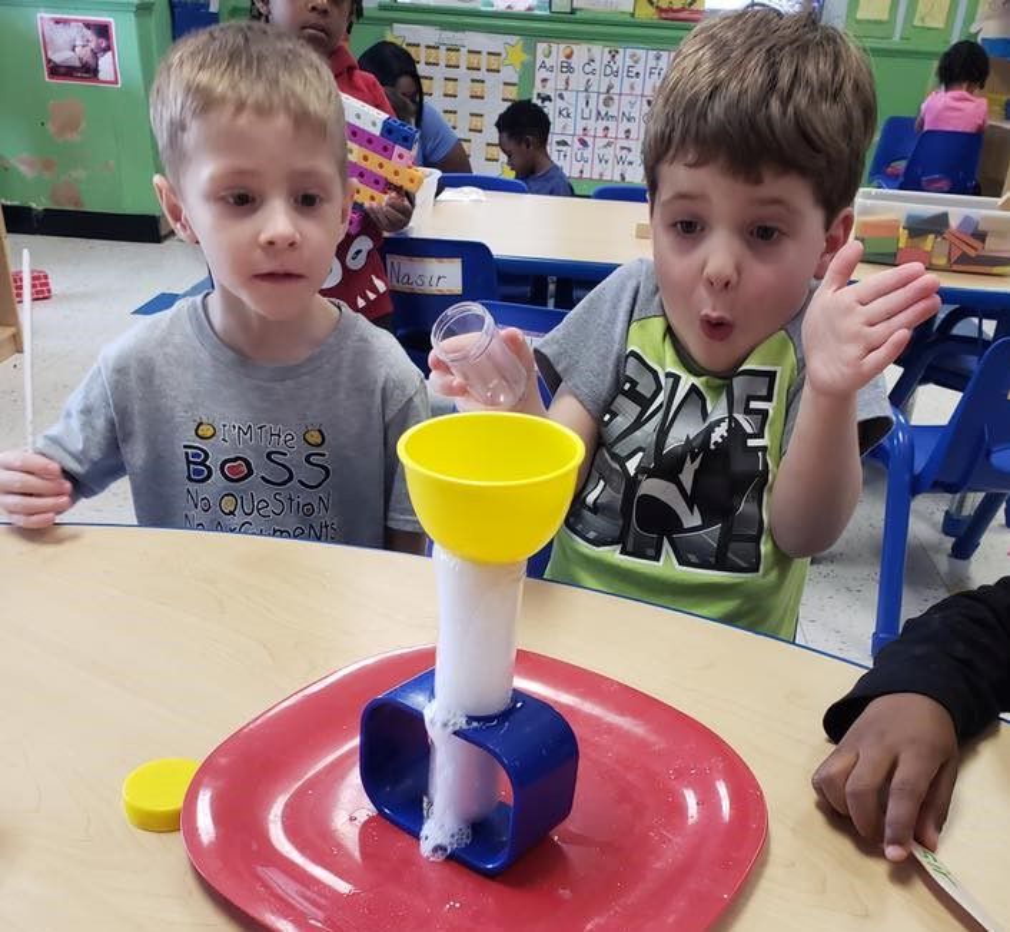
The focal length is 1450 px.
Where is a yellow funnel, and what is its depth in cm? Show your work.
Pixel: (491, 481)
Edges: (405, 474), (574, 487)
Apparent span = √((574 − 405)² + (487 − 474)²) = 169 px
True span ≈ 7.6 cm
Depth = focal length × true span / apparent span = 1450 × 7.6 / 169 = 65.2 cm
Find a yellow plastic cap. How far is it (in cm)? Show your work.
Pixel: (158, 793)
Edges: (135, 825), (182, 758)
Apparent span = √((182 − 135)² + (825 − 758)²) = 82 px
True span ≈ 4.1 cm
Depth = focal length × true span / apparent span = 1450 × 4.1 / 82 = 72.5 cm
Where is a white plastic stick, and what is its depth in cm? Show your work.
Pixel: (27, 351)
Edges: (25, 249), (30, 451)
Apparent span = √((30 − 25)² + (451 − 249)²) = 202 px
True span ≈ 13.5 cm
Depth = focal length × true span / apparent span = 1450 × 13.5 / 202 = 96.9 cm
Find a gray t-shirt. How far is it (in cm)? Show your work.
Pixel: (248, 431)
Edges: (62, 417), (425, 417)
Apparent span = 425 − 62 = 363 px
True span ≈ 28.5 cm
Depth = focal length × true span / apparent span = 1450 × 28.5 / 363 = 113.8 cm
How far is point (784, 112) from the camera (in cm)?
96.9
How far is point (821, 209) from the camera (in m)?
1.000
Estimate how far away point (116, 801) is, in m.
0.736
